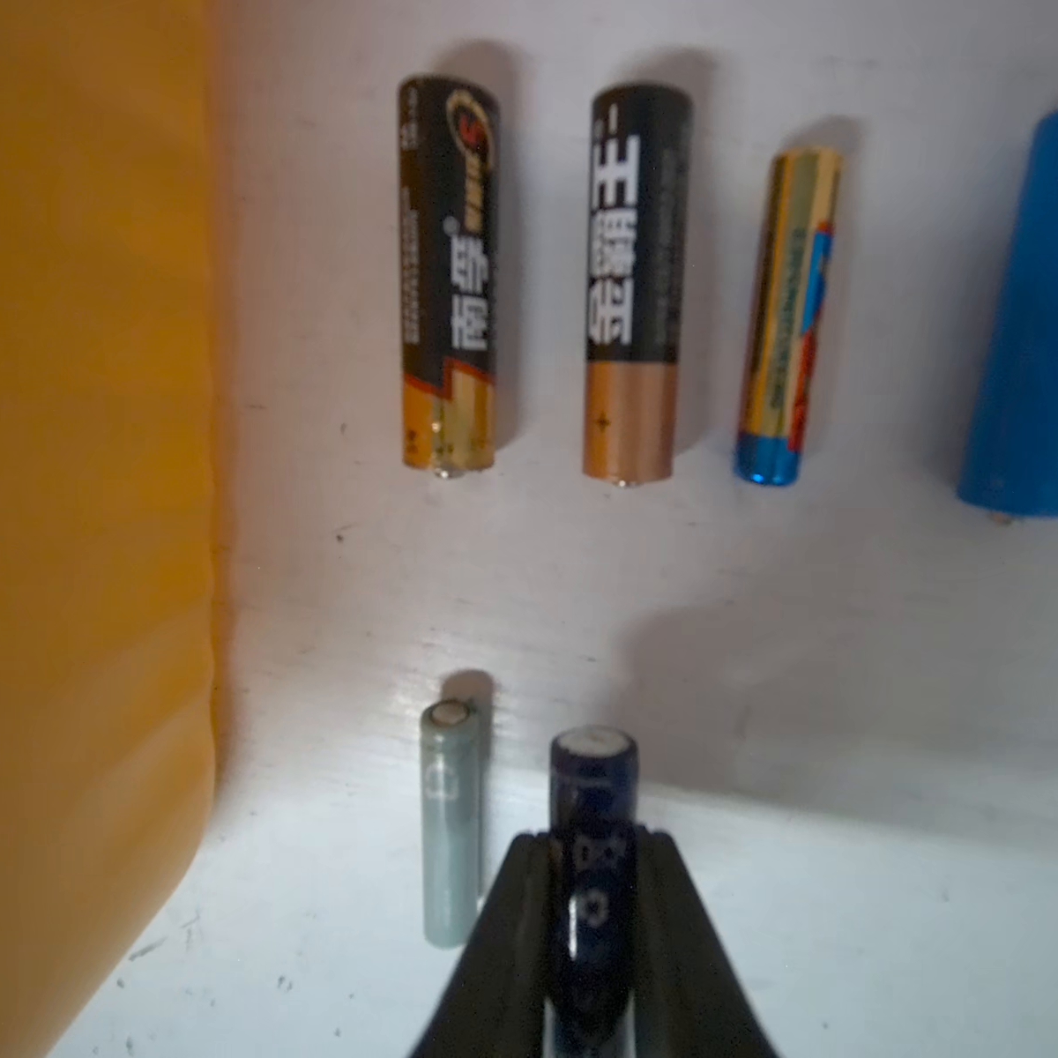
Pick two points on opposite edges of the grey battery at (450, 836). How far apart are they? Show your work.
Actual size ≈ 4.4 cm
Edge pixels: (450, 698), (450, 947)
Size in the image = 947 - 698 = 249 px
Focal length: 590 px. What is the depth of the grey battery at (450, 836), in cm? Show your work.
Distance from the camera = focal length * actual size / size in the image = 590 * 4.4 / 249 = 10.4 cm
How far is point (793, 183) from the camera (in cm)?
7.8
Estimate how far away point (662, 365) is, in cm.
8.1
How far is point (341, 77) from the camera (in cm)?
8.7
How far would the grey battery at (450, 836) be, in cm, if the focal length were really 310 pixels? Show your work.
Distance from the camera = focal length * actual size / size in the image = 310 * 4.4 / 249 = 5.5 cm
